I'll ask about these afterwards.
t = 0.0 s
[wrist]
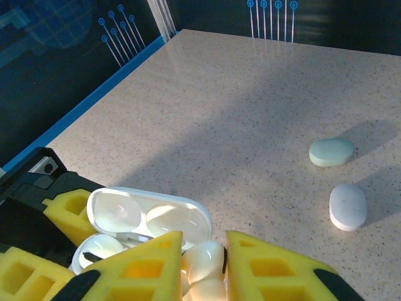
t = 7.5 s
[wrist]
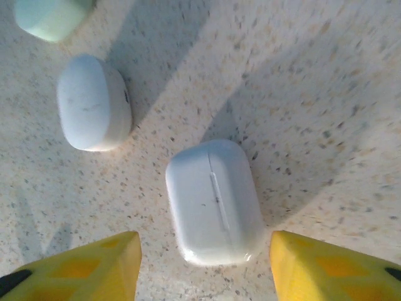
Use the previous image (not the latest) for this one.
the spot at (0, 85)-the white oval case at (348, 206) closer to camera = the white oval case at (348, 206)
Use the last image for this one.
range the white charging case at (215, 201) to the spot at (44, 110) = 17 cm
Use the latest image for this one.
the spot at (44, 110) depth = 20 cm
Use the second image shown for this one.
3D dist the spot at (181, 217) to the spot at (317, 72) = 10 cm
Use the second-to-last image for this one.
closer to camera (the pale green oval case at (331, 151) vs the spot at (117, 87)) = the pale green oval case at (331, 151)
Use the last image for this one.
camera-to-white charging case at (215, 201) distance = 11 cm
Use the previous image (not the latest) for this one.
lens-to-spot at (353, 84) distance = 46 cm
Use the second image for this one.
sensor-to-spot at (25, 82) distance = 21 cm
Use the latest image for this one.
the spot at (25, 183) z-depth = 20 cm
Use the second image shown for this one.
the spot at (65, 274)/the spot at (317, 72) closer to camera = the spot at (65, 274)
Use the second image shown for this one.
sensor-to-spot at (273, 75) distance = 13 cm
